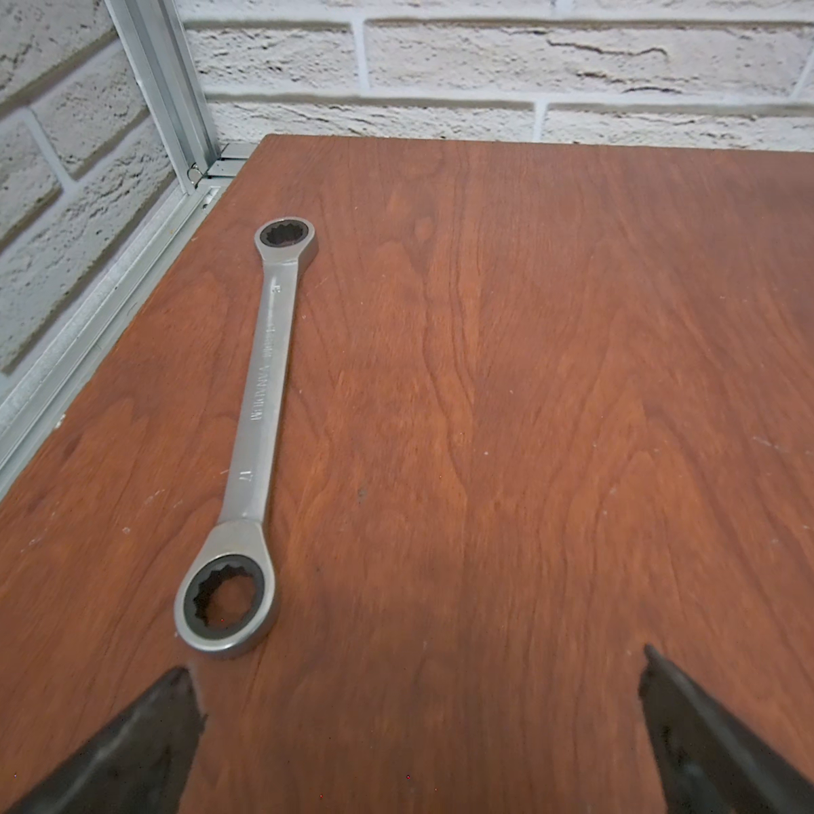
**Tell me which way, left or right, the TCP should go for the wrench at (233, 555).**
left

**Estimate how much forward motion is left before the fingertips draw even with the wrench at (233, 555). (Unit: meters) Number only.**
0.06

